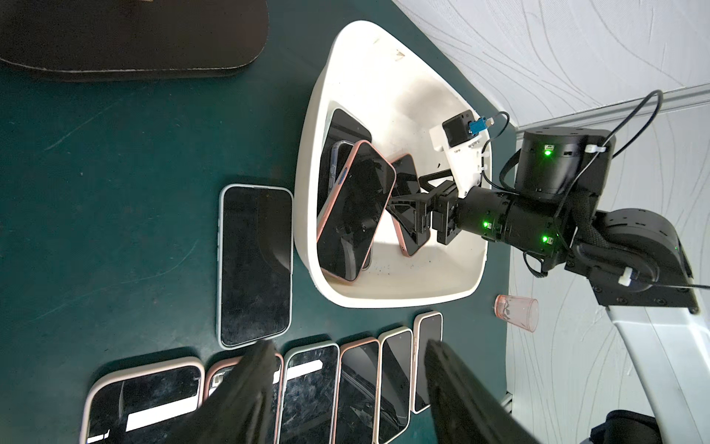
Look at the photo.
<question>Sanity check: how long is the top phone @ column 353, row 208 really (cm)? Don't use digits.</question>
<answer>Fifteen centimetres.</answer>
